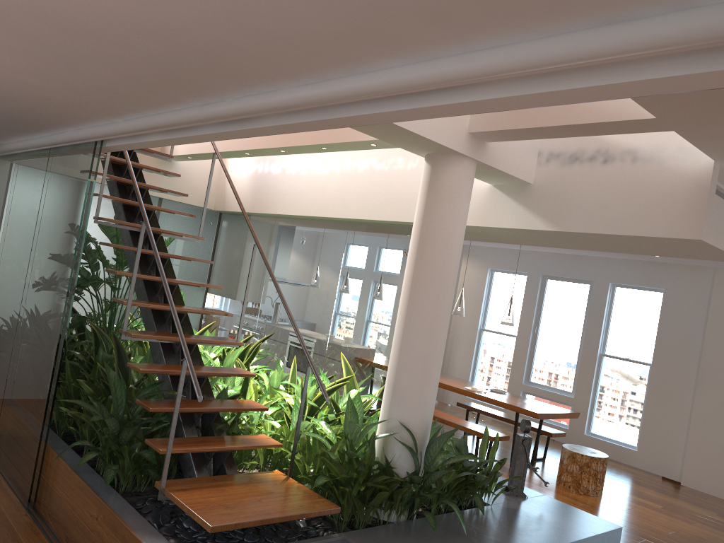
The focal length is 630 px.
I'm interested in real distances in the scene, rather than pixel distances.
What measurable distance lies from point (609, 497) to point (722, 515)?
48.9 inches

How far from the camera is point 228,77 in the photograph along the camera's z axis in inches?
88.0

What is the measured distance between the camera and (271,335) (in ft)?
20.2

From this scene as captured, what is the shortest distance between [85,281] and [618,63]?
17.0ft

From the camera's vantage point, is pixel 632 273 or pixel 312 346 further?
pixel 632 273

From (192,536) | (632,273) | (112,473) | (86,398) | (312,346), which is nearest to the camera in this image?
(192,536)

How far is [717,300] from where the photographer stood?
755 centimetres

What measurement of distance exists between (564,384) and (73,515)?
7.19 m

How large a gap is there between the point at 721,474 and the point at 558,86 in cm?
732

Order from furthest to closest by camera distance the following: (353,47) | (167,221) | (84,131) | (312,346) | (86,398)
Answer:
1. (167,221)
2. (312,346)
3. (86,398)
4. (84,131)
5. (353,47)

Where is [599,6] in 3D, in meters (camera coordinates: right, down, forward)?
(0.48, -0.54, 1.28)

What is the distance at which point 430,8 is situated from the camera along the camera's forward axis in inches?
56.1

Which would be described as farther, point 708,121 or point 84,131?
point 84,131

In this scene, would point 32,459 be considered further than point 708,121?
Yes

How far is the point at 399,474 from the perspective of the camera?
12.3ft

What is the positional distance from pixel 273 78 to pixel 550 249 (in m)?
6.03

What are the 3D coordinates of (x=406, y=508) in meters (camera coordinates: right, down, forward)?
(0.26, 1.39, 3.66)

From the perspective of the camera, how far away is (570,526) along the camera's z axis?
415 centimetres

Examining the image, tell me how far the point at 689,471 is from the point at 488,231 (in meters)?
4.87

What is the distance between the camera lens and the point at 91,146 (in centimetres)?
389

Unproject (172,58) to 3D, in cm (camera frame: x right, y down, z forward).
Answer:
(-64, -72, 213)

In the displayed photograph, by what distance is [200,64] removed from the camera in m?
2.14

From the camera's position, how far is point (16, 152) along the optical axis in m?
5.11
